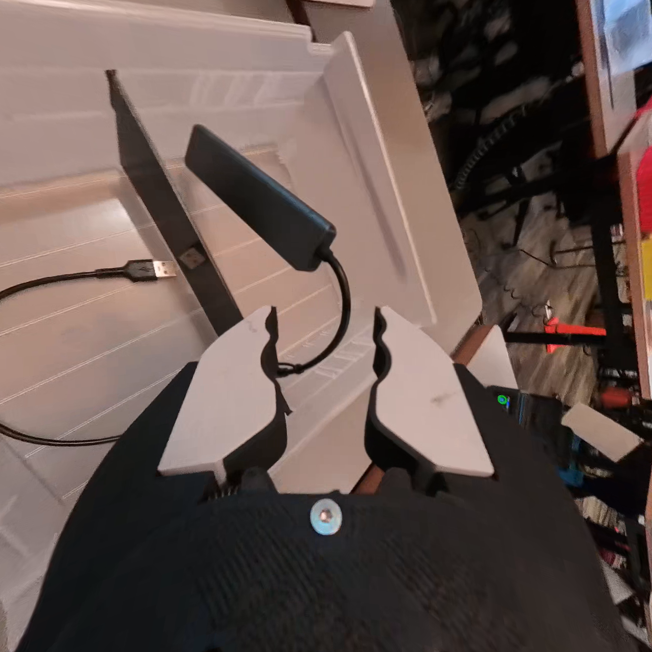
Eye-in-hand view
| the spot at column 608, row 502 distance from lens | 90.2 in |
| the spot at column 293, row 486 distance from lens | 10.7 in |
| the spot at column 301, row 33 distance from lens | 6.1 in |
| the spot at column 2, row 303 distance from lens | 6.2 in |
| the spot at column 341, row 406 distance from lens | 6.9 in |
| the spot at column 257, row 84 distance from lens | 6.9 in |
